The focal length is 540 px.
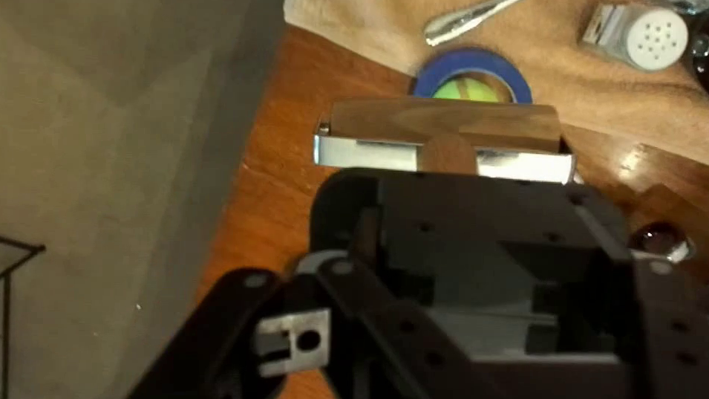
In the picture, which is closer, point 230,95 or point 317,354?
point 317,354

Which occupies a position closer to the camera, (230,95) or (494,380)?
(494,380)

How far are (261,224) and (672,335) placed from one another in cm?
50.0

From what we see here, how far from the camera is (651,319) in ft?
0.318

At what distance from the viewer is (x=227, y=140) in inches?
52.61

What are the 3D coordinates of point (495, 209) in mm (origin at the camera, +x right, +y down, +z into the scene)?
(42, 3, 160)

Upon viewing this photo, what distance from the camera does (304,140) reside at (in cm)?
53.0

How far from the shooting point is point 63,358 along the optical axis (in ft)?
5.382

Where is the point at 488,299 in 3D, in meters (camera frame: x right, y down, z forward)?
(0.036, 0.026, 0.146)

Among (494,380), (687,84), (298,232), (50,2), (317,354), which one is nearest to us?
(494,380)

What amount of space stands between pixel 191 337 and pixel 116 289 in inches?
62.15

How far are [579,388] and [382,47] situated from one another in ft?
1.397

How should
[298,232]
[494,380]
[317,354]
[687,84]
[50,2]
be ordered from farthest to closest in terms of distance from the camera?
[50,2], [298,232], [687,84], [317,354], [494,380]

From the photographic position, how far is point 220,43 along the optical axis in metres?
1.256

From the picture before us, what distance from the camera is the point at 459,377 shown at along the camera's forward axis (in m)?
0.082

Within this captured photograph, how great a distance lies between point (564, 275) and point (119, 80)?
1360 millimetres

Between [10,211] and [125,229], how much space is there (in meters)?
0.316

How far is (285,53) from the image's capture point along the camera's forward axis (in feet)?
1.642

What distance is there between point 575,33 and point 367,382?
17.39 inches

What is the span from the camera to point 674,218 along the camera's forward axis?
517 millimetres

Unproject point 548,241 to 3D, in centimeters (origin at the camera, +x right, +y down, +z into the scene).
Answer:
(5.1, 1.1, 14.2)

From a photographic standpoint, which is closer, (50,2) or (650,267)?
(650,267)

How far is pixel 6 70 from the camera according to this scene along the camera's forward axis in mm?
1340
